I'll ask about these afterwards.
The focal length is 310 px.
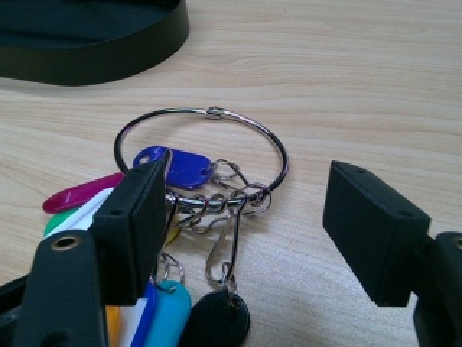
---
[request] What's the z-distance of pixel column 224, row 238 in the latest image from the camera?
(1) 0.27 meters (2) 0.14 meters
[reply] (2) 0.14 meters
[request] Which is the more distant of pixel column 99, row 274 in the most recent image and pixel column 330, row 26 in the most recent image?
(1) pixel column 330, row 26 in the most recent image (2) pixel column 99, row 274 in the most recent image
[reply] (1) pixel column 330, row 26 in the most recent image
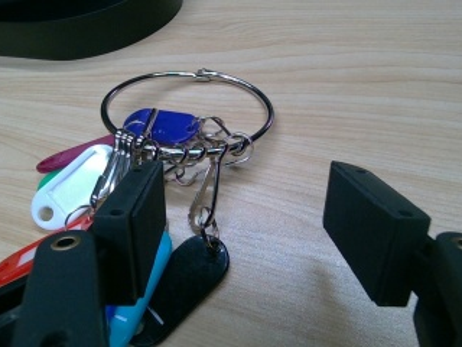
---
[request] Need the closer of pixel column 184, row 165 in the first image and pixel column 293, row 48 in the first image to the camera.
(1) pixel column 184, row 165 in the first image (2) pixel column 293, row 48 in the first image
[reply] (1) pixel column 184, row 165 in the first image
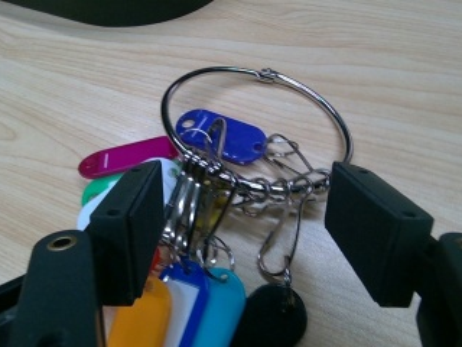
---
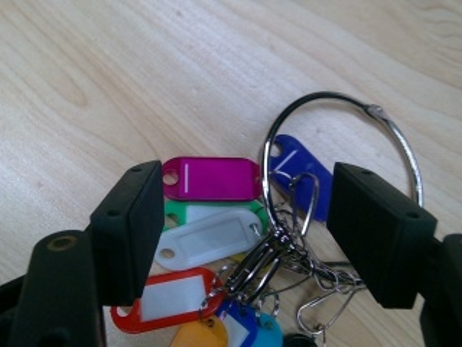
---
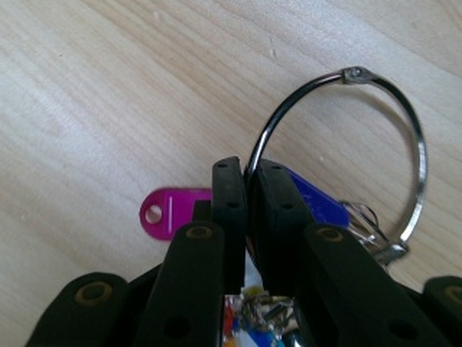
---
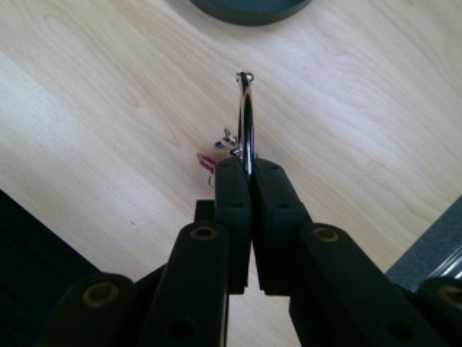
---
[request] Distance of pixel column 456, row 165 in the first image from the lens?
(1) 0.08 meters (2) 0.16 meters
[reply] (2) 0.16 meters
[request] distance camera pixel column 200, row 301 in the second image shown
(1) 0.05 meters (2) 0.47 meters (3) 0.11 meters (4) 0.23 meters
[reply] (3) 0.11 meters
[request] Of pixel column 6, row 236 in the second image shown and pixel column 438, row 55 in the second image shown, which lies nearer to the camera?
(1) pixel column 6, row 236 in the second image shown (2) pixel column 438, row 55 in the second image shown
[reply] (1) pixel column 6, row 236 in the second image shown
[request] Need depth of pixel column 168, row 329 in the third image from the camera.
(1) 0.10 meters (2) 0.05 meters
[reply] (1) 0.10 meters
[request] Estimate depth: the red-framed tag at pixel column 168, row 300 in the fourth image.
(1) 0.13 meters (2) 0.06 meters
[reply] (1) 0.13 meters
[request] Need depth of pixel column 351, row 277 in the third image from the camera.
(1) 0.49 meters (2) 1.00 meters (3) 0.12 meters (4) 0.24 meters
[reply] (3) 0.12 meters
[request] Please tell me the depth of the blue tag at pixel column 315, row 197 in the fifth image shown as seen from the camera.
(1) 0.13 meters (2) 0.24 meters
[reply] (1) 0.13 meters
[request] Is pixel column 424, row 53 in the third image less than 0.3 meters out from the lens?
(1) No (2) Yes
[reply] (2) Yes
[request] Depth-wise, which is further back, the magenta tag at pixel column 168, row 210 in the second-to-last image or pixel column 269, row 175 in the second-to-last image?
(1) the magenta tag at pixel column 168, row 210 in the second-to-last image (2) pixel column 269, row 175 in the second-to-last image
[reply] (1) the magenta tag at pixel column 168, row 210 in the second-to-last image
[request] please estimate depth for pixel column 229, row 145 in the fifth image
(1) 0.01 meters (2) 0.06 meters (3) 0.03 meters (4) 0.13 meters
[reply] (4) 0.13 meters
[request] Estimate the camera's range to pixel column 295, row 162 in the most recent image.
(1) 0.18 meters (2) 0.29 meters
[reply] (2) 0.29 meters
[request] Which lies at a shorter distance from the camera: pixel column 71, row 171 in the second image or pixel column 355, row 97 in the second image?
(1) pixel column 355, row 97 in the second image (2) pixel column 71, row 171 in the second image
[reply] (2) pixel column 71, row 171 in the second image
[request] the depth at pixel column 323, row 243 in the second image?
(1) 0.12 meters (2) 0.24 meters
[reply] (1) 0.12 meters
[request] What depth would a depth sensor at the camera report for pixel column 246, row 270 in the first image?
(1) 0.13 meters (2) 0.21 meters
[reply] (1) 0.13 meters
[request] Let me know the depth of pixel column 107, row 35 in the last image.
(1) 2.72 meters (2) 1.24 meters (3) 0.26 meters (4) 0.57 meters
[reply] (3) 0.26 meters
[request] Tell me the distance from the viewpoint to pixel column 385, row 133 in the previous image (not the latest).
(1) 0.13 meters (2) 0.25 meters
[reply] (1) 0.13 meters
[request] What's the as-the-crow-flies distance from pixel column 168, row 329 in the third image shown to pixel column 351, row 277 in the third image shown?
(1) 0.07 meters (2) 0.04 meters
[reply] (1) 0.07 meters
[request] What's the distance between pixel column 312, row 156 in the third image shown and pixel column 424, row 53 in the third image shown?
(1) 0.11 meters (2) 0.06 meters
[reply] (1) 0.11 meters
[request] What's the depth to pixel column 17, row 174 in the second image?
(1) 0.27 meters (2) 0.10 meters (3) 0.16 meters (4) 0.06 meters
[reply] (3) 0.16 meters
